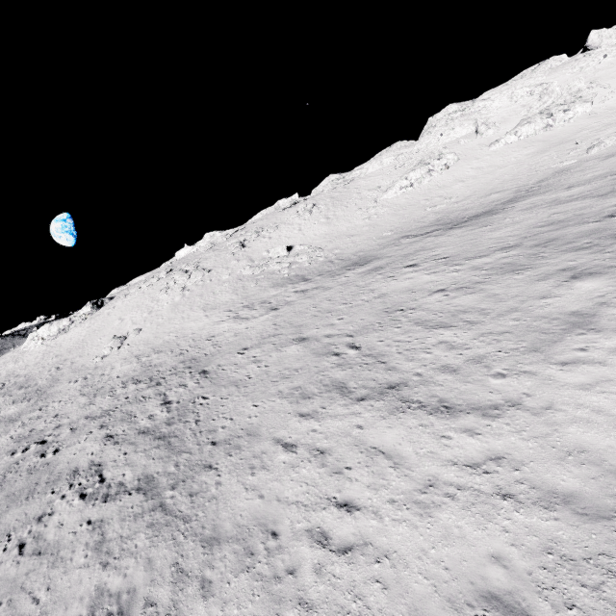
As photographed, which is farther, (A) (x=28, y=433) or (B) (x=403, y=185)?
(B) (x=403, y=185)

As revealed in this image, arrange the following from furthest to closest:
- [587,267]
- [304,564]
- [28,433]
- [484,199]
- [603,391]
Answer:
[484,199] → [28,433] → [587,267] → [603,391] → [304,564]

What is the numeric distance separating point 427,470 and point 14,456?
2373 centimetres

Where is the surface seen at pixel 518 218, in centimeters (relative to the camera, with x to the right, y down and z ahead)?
(1557, -666, 2280)

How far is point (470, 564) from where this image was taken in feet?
21.3

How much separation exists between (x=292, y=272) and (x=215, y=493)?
25.9 metres

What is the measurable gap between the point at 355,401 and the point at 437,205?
3253 cm

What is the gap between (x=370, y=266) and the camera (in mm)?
27016

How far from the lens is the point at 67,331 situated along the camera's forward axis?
1865 inches

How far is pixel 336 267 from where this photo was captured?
102ft

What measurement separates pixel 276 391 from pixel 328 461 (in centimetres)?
510

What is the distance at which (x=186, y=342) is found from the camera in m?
27.4

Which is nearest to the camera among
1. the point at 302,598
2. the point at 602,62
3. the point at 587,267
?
the point at 302,598

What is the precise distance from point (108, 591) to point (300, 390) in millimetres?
8594

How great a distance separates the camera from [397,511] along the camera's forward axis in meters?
7.94

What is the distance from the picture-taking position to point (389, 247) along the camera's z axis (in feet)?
99.3

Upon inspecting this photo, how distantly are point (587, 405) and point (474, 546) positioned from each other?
5.11m

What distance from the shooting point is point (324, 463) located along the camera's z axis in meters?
10.1

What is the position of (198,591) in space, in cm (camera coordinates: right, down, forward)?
(-277, 720, 782)

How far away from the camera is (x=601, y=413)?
820 centimetres

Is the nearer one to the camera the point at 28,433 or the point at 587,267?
the point at 587,267

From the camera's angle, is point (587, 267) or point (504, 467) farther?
point (587, 267)

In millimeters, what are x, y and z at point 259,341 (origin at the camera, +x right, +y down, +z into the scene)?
(-3267, 2232, 20703)
